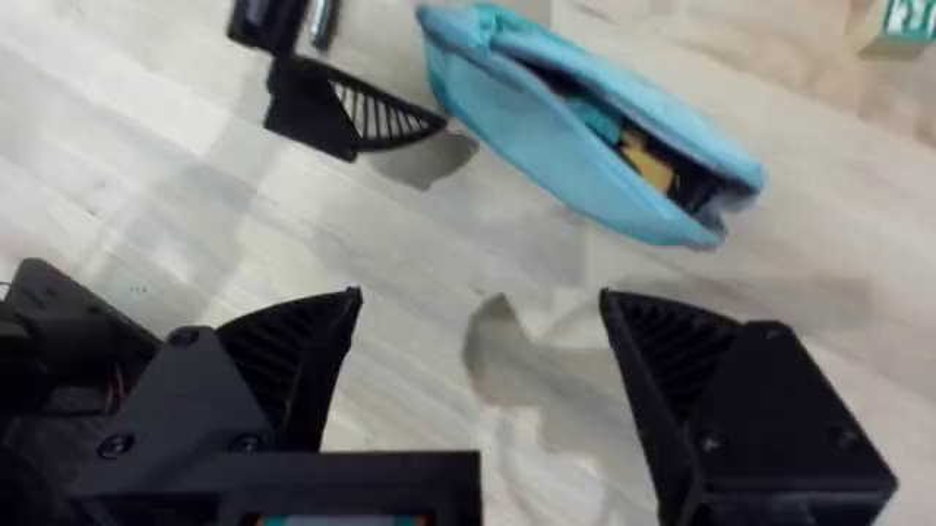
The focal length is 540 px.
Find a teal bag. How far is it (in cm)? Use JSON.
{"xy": [547, 101], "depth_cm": 29.3}
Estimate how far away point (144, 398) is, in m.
0.121
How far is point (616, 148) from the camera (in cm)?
34.0
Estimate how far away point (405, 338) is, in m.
0.400
